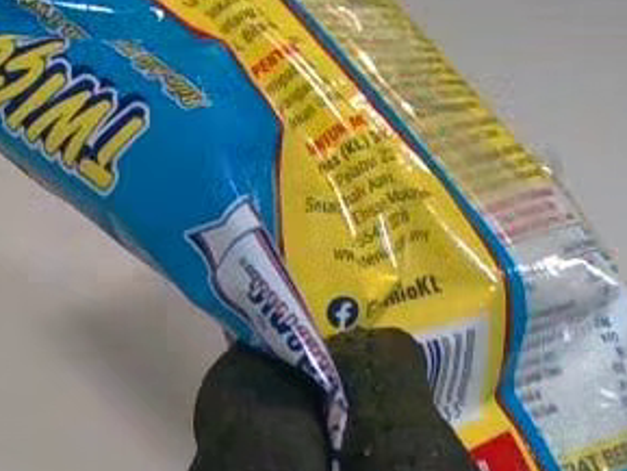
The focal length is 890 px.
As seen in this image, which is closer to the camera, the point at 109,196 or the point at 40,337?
the point at 109,196

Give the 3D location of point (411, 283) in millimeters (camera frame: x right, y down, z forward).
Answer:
(12, 6, 111)

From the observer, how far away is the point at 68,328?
0.812 ft

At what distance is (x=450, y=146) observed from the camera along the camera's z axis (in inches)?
5.15

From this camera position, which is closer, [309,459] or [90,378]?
[309,459]

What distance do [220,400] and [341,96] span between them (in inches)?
2.05

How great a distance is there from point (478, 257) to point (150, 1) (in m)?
0.053

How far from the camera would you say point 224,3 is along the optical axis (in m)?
0.117

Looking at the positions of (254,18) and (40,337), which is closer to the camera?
(254,18)

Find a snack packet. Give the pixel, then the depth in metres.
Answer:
(257, 146), 0.104 metres

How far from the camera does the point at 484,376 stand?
0.389 feet

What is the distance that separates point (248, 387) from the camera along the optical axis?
0.276 ft

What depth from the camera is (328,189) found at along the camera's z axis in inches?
4.30

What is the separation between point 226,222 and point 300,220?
13mm

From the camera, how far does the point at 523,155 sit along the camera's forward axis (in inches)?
5.68

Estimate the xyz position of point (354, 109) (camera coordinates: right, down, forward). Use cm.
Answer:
(0.5, -1.6, 12.0)

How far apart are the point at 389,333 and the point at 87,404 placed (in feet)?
0.480

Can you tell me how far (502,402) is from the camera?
121 millimetres
